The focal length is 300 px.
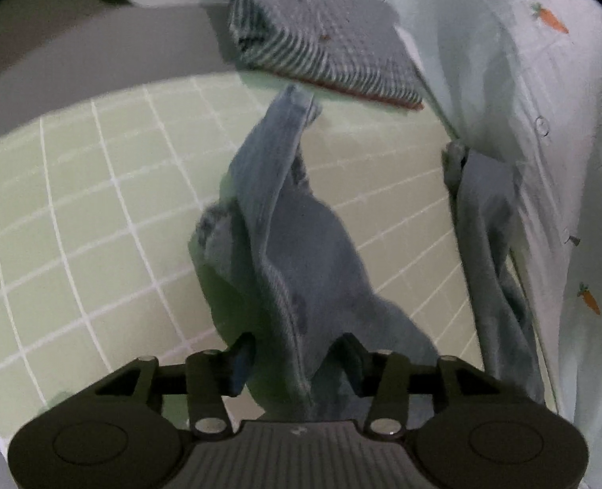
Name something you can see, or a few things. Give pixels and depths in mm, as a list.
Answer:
- green grid mat [81, 220]: 151 mm
- folded grey checked garment [329, 41]: 281 mm

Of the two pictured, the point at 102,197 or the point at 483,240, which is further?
the point at 483,240

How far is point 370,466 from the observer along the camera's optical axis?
4.4cm

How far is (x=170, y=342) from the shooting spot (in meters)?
0.153

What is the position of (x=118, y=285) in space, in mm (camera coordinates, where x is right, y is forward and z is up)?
(-108, 151, -22)

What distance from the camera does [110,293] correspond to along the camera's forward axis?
146mm

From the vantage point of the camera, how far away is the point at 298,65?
258mm

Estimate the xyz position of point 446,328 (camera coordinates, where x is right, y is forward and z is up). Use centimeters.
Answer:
(14.8, 26.6, -8.2)

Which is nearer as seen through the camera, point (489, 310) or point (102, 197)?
point (102, 197)

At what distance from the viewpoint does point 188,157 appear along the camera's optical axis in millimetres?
204

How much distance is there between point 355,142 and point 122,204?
0.765ft

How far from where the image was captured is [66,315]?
0.128 meters

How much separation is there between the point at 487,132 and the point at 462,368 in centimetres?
43.0

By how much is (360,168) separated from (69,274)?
0.866ft

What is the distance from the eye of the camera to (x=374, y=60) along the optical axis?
303 mm

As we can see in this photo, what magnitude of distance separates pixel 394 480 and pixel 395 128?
15.13 inches

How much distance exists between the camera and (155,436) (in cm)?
4.9

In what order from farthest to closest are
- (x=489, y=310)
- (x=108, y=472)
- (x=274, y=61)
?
(x=489, y=310), (x=274, y=61), (x=108, y=472)
